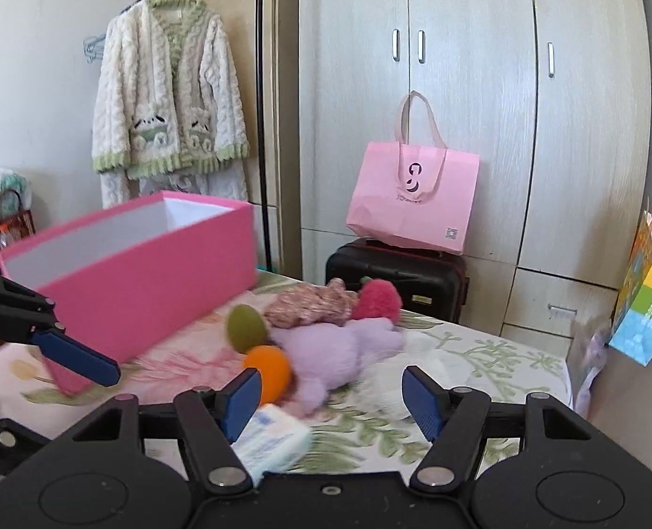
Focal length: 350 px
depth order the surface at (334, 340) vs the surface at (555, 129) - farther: The surface at (555, 129)
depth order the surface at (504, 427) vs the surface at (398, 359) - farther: The surface at (398, 359)
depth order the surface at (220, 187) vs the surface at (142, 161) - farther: The surface at (220, 187)
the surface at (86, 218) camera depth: 16 inches
